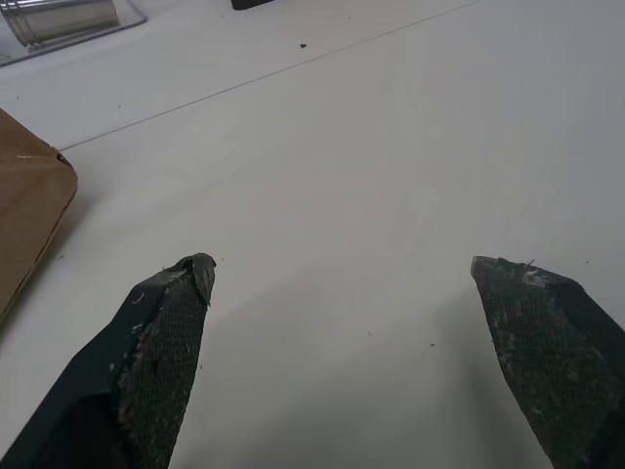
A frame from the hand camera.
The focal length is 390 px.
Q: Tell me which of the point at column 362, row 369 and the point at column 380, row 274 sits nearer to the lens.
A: the point at column 362, row 369
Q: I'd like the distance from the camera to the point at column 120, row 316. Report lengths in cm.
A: 6.9 cm
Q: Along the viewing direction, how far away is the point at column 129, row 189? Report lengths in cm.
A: 19.7 cm
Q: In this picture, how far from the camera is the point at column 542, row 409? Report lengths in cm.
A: 7.1 cm
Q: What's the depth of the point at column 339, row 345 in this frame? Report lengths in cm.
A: 11.8 cm
